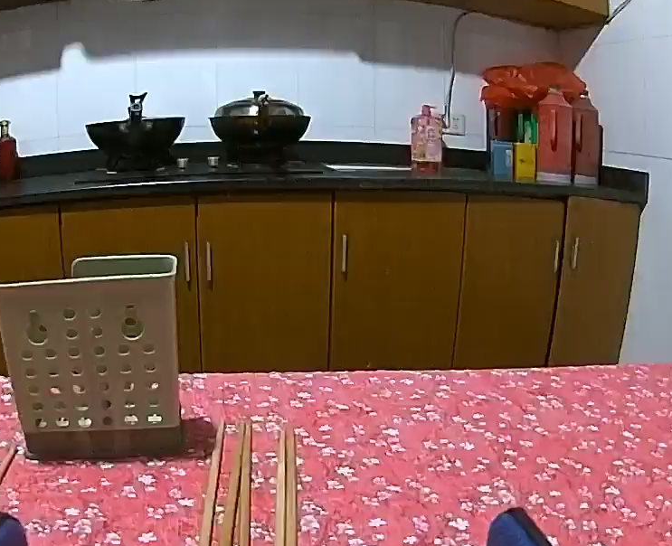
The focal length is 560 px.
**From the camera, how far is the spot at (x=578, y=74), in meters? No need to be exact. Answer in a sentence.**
The estimated depth of the spot at (x=578, y=74) from the camera is 2.13 m.

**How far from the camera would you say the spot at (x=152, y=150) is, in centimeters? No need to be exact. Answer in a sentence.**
From the viewpoint of this photo, the spot at (x=152, y=150) is 161 cm away.

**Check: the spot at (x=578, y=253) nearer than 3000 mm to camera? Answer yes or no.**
yes

